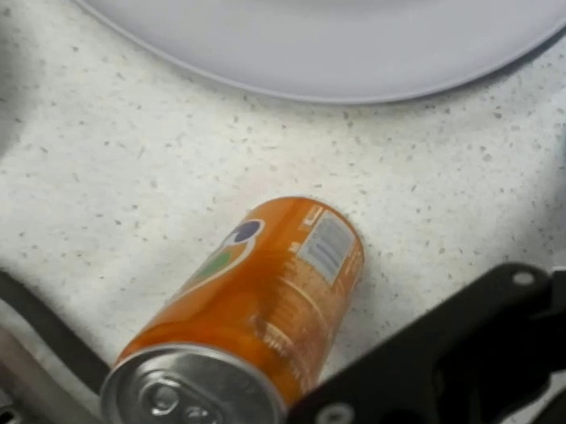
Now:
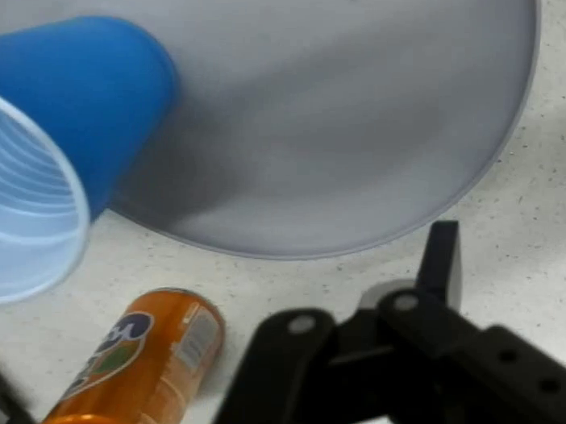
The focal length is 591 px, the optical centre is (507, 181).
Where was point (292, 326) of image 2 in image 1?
on the gripper
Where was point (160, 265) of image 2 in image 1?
[262, 165]
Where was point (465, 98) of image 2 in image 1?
out of view
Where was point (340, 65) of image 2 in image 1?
out of view
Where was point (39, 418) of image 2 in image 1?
out of view
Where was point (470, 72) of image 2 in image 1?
out of view
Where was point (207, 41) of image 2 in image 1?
out of view
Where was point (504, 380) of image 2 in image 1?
on the gripper
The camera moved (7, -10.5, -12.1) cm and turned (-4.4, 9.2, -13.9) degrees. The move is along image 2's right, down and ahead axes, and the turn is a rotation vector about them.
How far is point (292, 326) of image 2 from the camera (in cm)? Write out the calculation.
Match in image 1: it moves with the camera, so can't triangulate
Depth by eye ≈ 10.7 cm
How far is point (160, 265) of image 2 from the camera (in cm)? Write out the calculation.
Match in image 1: (262, 165)
Lens distortion: small
Corrected for the turn = (262, 165) rotated by (4.4, -9.2, 13.9) degrees = (158, 40)
Shift in y = 40 − 265 = -225 px
Pixels from centre = 40 − 181 = -141 px
Depth = (focal length × move down − pixels from centre × move ahead) / shift = (591 × (-10.5) − (-141) × (-12.1)) / (-225) = (-6205.5 − 1706.1) / (-225) = -7911.6 / (-225) = 35.2 cm
